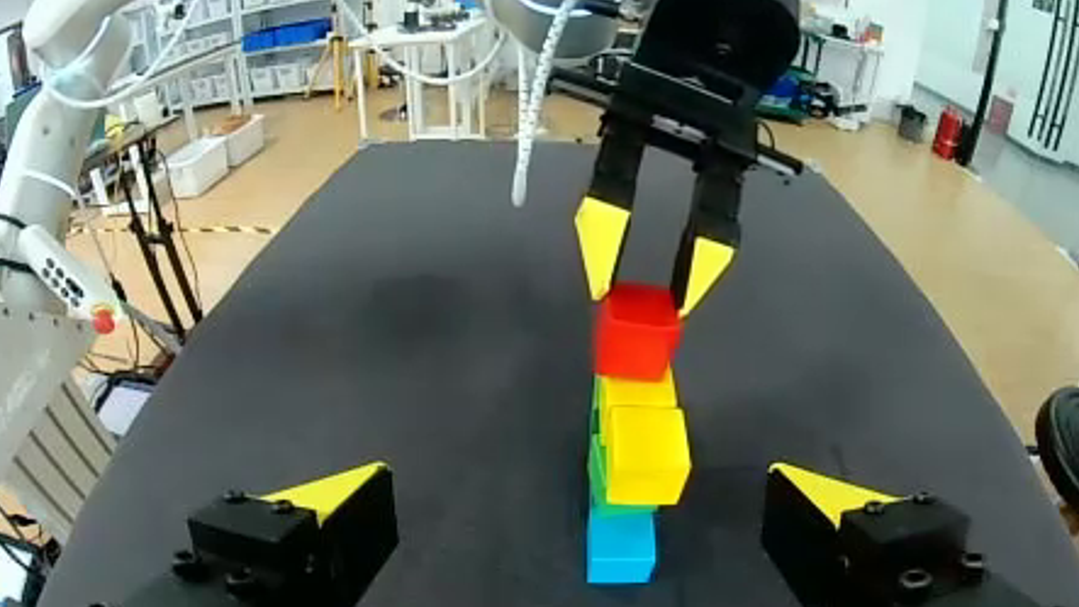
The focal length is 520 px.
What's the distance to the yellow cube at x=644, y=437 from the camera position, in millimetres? 196
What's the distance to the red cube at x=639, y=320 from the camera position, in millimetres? 209
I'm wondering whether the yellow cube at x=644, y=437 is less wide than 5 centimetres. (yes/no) yes
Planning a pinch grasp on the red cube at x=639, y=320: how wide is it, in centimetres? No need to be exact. 3
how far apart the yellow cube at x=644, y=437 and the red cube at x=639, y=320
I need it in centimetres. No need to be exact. 5
